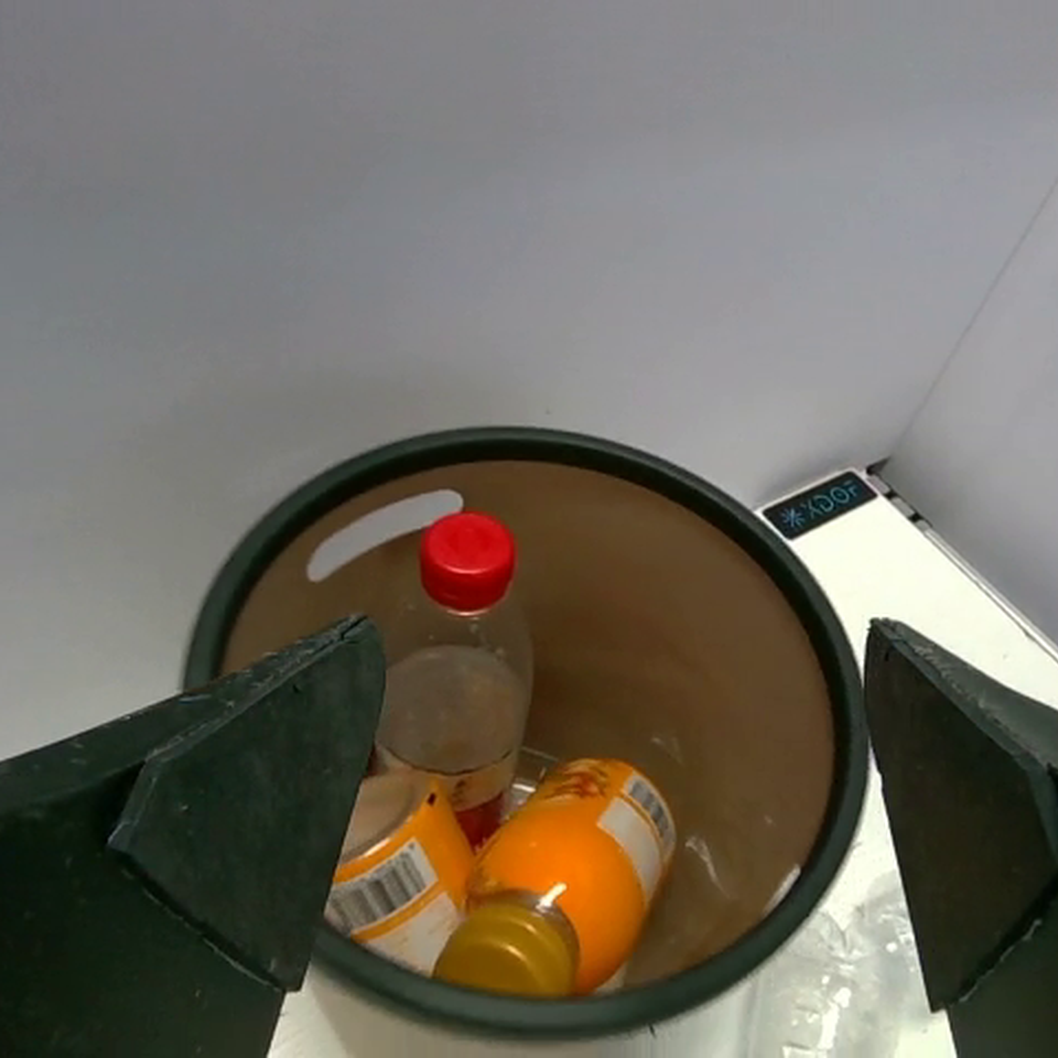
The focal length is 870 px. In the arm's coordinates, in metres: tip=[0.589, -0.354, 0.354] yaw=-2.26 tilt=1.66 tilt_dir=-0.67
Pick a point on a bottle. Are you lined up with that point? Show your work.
Bottle: pixel (563, 887)
Going straight down, the gripper lands at: (521, 907)
Error right in the picture: about 0.014 m
Error up in the picture: about 0.014 m
Picture right, in the arm's axes = (cos(yaw), sin(yaw)) = (cos(-2.26), sin(-2.26)) = (-0.636, -0.772)
Picture up, in the arm's axes = (-sin(yaw), cos(yaw)) = (0.772, -0.636)
Move = error right * picture right + error up * picture up = 0.014 * (-0.636, -0.772) + 0.014 * (0.772, -0.636) = (0.002, -0.020) m
Goal = tip + move = (0.589, -0.354) + (0.002, -0.020) = (0.591, -0.374) m
Length of the move = sqrt(0.002^2 + (-0.020)^2) = 0.02010 m
Lined up (within 0.02 m)? 0.02010 >= 0.02, so no
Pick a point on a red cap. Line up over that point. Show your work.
Red cap: pixel (470, 549)
Going straight down, the gripper lands at: (521, 907)
Error right in the picture: about -0.031 m
Error up in the picture: about 0.104 m
Picture right, in the arm's axes = (cos(yaw), sin(yaw)) = (cos(-2.26), sin(-2.26)) = (-0.636, -0.772)
Picture up, in the arm's axes = (-sin(yaw), cos(yaw)) = (0.772, -0.636)
Move = error right * picture right + error up * picture up = -0.031 * (-0.636, -0.772) + 0.104 * (0.772, -0.636) = (0.100, -0.042) m
Goal = tip + move = (0.589, -0.354) + (0.100, -0.042) = (0.689, -0.396) m
Length of the move = sqrt(0.100^2 + (-0.042)^2) = 0.108 m
Lined up to begin with (within 0.02 m)? 0.108 >= 0.02, so no
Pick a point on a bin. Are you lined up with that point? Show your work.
Bin: pixel (695, 660)
Going straight down, the gripper lands at: (521, 907)
Error right in the picture: about 0.057 m
Error up in the picture: about 0.103 m
Picture right, in the arm's axes = (cos(yaw), sin(yaw)) = (cos(-2.26), sin(-2.26)) = (-0.636, -0.772)
Picture up, in the arm's axes = (-sin(yaw), cos(yaw)) = (0.772, -0.636)
Move = error right * picture right + error up * picture up = 0.057 * (-0.636, -0.772) + 0.103 * (0.772, -0.636) = (0.043, -0.110) m
Goal = tip + move = (0.589, -0.354) + (0.043, -0.110) = (0.632, -0.464) m
Length of the move = sqrt(0.043^2 + (-0.110)^2) = 0.118 m
Lined up (within 0.02 m)? 0.118 >= 0.02, so no
